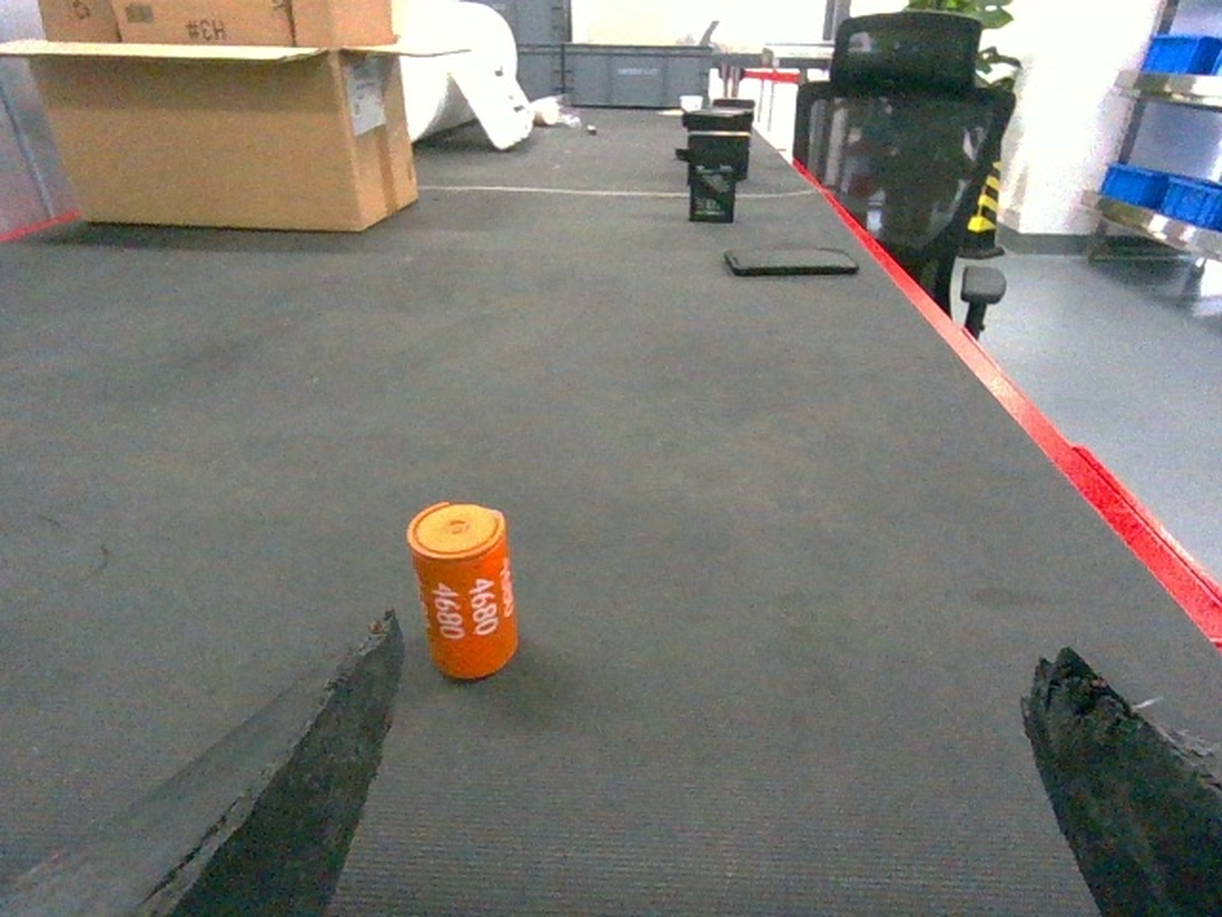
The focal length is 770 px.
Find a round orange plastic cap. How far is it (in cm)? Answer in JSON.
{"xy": [451, 530], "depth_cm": 36.1}
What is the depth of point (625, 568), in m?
0.466
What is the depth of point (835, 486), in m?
0.556
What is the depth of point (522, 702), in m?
0.377
